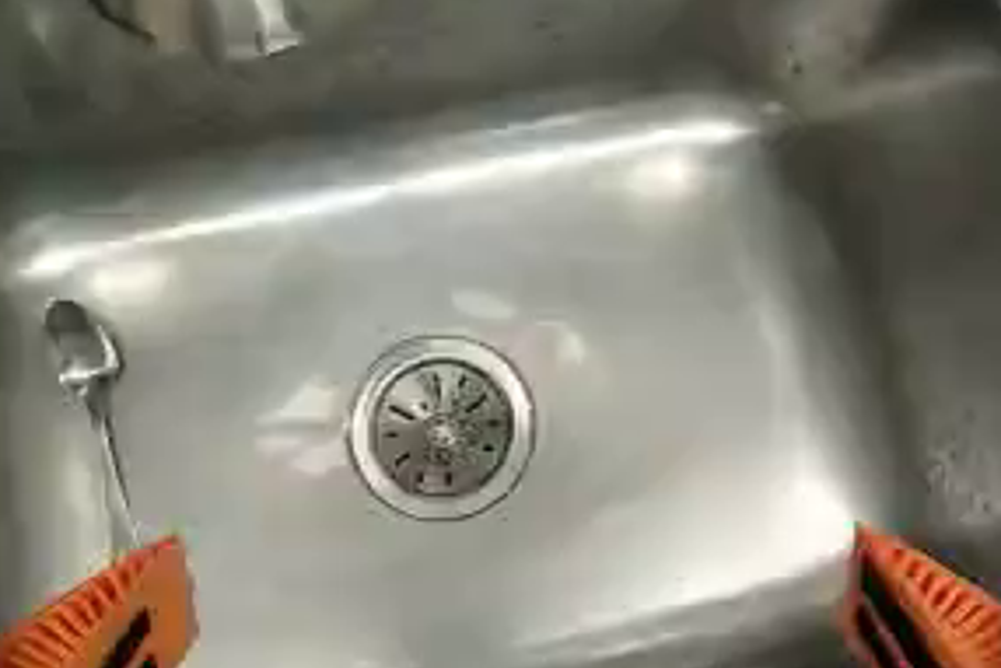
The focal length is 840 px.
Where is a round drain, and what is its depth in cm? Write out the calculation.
Location: (446, 410)
Edges: (351, 428), (533, 428)
Size in the image = 533 - 351 = 182 px
Real size ≈ 11.1 cm
Distance from the camera = focal length * real size / size in the image = 840 * 11.1 / 182 = 51.2 cm
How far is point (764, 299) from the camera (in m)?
0.52
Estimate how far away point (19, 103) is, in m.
0.42
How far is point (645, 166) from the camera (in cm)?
53.9
